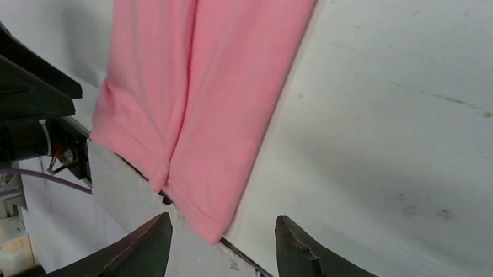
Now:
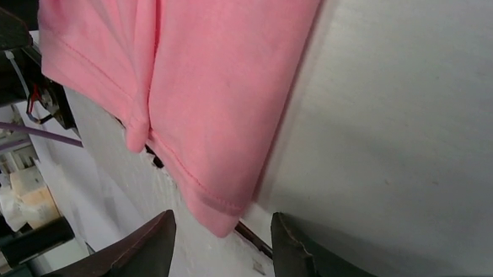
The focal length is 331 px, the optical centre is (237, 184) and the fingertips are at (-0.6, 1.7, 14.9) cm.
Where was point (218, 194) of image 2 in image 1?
[212, 215]
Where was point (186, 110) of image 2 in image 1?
[197, 166]
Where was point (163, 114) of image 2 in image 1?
[180, 168]
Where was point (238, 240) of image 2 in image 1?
[221, 248]
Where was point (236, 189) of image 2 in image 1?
[223, 212]
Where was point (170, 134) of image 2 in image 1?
[183, 180]
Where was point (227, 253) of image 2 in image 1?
[213, 260]
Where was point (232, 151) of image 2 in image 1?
[223, 189]
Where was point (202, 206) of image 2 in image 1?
[200, 225]
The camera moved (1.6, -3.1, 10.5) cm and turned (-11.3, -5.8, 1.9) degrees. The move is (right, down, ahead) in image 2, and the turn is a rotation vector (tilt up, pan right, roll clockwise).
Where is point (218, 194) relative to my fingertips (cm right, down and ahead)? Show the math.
Same point in image 1: (212, 215)
Lens distortion: small
Corrected for the turn = (212, 215) rotated by (11.3, 5.8, -1.9) degrees = (246, 150)
Parallax in y = 150 - 194 = -44 px
Pixels from centre = 150 - 184 = -34 px
Depth = (focal length * move down - pixels from centre * move ahead) / parallax = (331 * (-3.1) - (-34) * 10.5) / (-44) = (-1026.1 - (-357)) / (-44) = -669.1 / (-44) = 15.2 cm
Right of the camera = (x - centre x) * depth / focal length = (218 - 237) * 15.2 / 331 = -0.9 cm
Down from the camera = (y - centre y) * depth / focal length = (194 - 184) * 15.2 / 331 = 0.5 cm
From the fingertips = (right, down, depth) - fingertips = (-0.9, 0.5, 15.2) - (-0.6, 1.7, 14.9) = (-0.3, -1.2, 0.3) cm
Is that point where the fingertips would close? maybe
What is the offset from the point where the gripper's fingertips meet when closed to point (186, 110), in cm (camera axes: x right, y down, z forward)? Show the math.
Same point in image 1: (197, 166)
Lens distortion: small
Corrected for the turn = (197, 166) rotated by (11.3, 5.8, -1.9) degrees = (228, 100)
Parallax in x = 228 - 186 = 42 px
Pixels from centre = 228 - 237 = -9 px
Depth = (focal length * move right - pixels from centre * move ahead) / parallax = (331 * 1.6 - (-9) * 10.5) / 42 = (529.6 - (-94.5)) / 42 = 624.1 / 42 = 14.9 cm
Right of the camera = (x - centre x) * depth / focal length = (186 - 237) * 14.9 / 331 = -2.3 cm
Down from the camera = (y - centre y) * depth / focal length = (110 - 184) * 14.9 / 331 = -3.3 cm
From the fingertips = (right, down, depth) - fingertips = (-2.3, -3.3, 14.9) - (-0.6, 1.7, 14.9) = (-1.7, -5.0, 0.0) cm
Is that point where the fingertips would close? no
